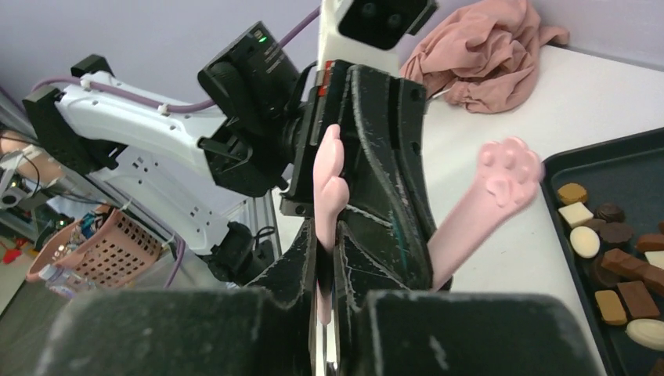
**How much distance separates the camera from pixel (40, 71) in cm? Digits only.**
65.3

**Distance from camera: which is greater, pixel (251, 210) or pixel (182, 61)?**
pixel (251, 210)

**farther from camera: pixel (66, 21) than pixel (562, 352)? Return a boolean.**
True

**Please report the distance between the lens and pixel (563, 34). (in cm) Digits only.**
68.6

